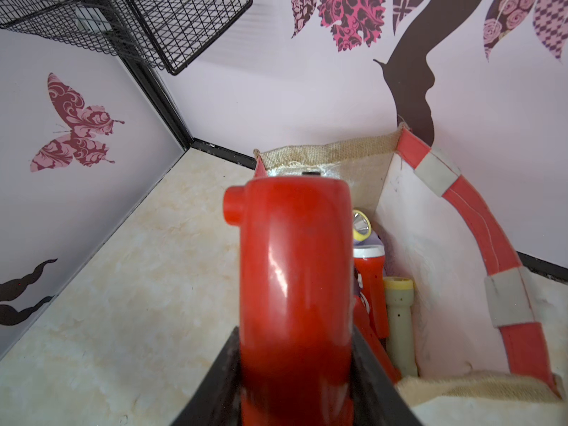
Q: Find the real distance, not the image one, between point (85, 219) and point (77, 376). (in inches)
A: roughly 11.9 in
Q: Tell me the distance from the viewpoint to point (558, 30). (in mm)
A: Around 213 mm.
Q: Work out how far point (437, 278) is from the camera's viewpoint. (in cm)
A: 27.7 cm from the camera.
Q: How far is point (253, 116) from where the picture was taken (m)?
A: Roughly 0.526 m from the viewpoint.
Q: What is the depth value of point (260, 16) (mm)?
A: Its depth is about 349 mm.
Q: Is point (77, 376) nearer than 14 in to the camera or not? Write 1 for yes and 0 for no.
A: 0
